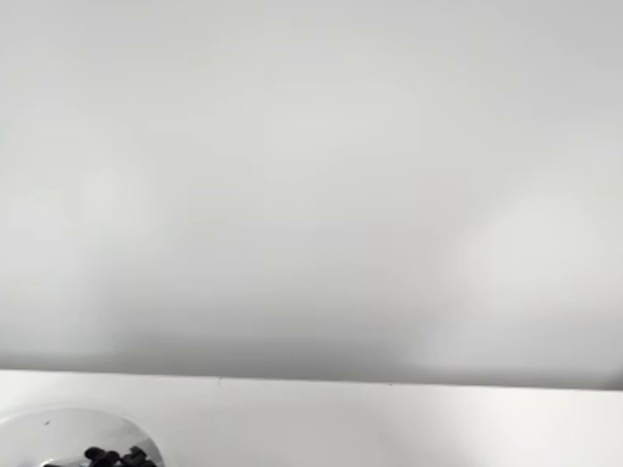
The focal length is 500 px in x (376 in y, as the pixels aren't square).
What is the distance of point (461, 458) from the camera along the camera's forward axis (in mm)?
299

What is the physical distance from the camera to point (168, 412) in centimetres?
32.1

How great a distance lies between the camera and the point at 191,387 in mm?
344

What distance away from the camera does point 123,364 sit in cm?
43.0

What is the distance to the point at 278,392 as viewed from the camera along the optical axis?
342mm

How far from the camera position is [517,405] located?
340mm

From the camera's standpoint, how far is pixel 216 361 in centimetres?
42.8
